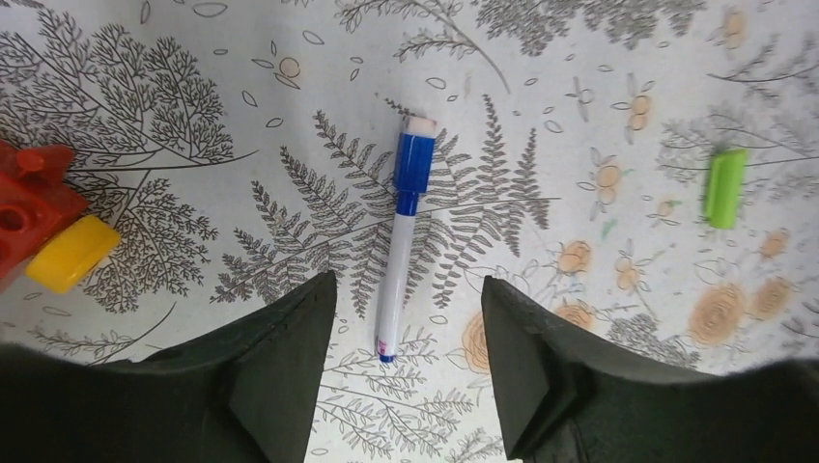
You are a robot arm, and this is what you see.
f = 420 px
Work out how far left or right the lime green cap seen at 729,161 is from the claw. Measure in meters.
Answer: 0.167 meters right
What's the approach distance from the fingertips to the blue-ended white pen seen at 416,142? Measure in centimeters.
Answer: 5.4 centimeters
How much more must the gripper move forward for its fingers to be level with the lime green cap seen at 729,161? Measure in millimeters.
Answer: 85 millimeters
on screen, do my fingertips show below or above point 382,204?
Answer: below
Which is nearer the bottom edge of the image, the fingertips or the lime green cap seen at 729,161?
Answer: the fingertips
